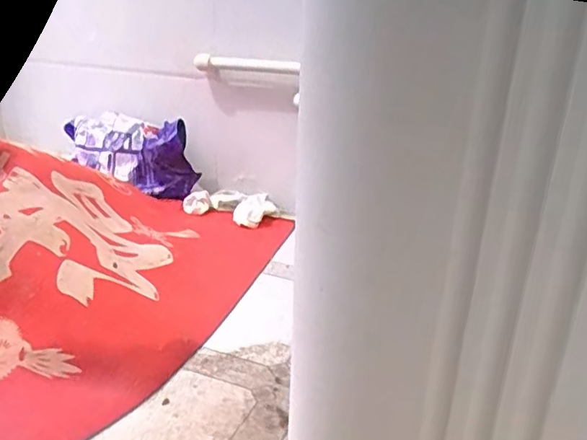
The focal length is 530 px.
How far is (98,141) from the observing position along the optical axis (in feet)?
4.511

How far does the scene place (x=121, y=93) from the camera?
4.636 feet

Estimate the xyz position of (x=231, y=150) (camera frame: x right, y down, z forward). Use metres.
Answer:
(-0.155, -0.172, 1.324)

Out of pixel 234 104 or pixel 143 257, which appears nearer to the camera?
pixel 143 257

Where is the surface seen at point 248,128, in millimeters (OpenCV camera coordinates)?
(-106, -215, 1260)

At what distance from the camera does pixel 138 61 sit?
1.398 m

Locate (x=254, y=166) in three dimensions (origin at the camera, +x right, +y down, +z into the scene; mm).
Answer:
(-95, -130, 1290)

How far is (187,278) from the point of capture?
0.921 metres

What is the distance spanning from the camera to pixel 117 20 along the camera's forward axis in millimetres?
1392

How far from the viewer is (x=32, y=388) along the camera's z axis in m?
0.675

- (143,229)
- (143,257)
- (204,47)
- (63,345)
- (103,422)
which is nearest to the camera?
(103,422)

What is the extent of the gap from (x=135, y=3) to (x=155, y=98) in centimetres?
23.9

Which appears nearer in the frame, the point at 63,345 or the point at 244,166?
the point at 63,345

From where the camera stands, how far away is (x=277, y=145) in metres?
1.202

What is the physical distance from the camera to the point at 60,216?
0.826 metres

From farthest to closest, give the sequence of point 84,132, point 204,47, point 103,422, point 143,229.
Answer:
point 84,132 > point 204,47 > point 143,229 > point 103,422

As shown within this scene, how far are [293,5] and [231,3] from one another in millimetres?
232

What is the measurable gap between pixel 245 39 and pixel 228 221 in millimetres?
401

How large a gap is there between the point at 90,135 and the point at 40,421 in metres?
0.898

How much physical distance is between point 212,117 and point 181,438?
34.77 inches

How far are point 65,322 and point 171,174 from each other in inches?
24.92

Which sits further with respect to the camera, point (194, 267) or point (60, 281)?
point (194, 267)

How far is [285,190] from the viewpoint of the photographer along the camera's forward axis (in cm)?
123.4
